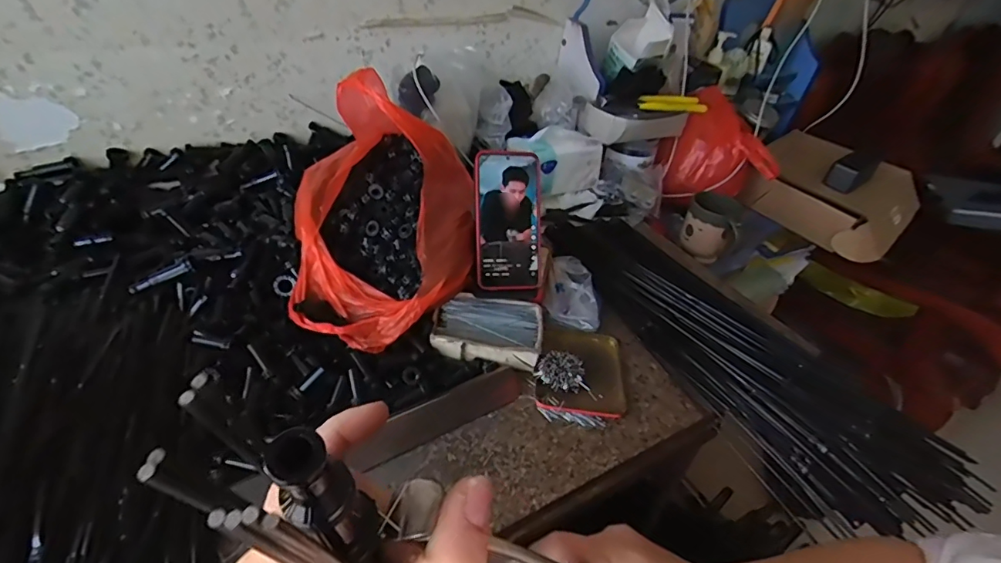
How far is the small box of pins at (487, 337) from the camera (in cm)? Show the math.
Edge pixels: (434, 321), (543, 339)
Actual size parallel to the image plane ≈ 13.1 cm
Size in the image = √((543 − 434)² + (339 − 321)²) = 110 px
Focal length ≈ 500 px
Depth = focal length × actual size / size in the image = 500 × 13.1 / 110 = 59.5 cm
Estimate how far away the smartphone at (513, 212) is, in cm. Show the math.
Edge pixels: (506, 151), (511, 291)
Actual size parallel to the image plane ≈ 16.8 cm
Size in the image = √((511 − 506)² + (291 − 151)²) = 140 px
Depth = focal length × actual size / size in the image = 500 × 16.8 / 140 = 60.0 cm
